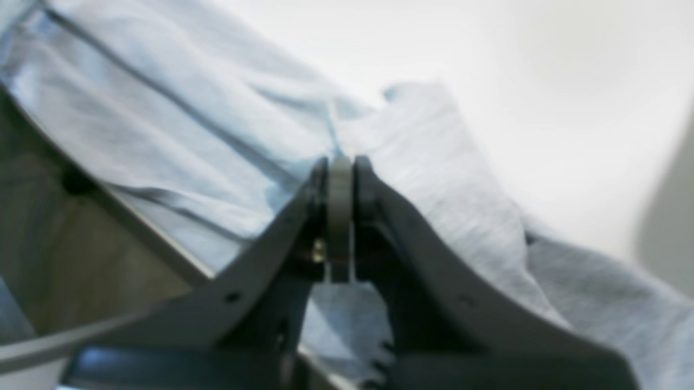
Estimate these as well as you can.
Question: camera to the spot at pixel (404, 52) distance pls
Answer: 22.8 centimetres

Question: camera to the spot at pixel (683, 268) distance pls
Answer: 18.5 centimetres

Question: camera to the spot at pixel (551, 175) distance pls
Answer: 20.4 centimetres

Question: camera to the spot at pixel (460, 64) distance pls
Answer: 22.0 centimetres

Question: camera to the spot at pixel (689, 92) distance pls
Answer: 18.9 centimetres

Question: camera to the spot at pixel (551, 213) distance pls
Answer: 20.2 centimetres

